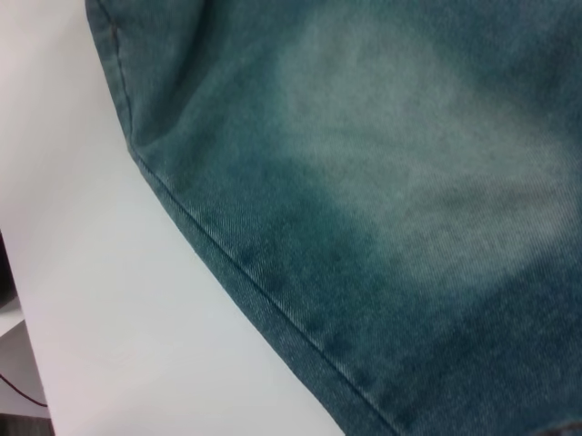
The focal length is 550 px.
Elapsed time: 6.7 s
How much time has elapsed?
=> 6.7 seconds
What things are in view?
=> A piece of faded denim, a white surface, and a dark area with a thin line at the lower left.
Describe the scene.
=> A piece of blue-green denim with a faded, paler patch lies on a smooth white surface. A stitched seam runs along its left edge, and the cloth is slightly bunched near the top. A dark area and a thin dark line show at the lower left, beyond the white surface.
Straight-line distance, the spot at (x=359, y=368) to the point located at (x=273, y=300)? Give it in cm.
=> 5.5cm
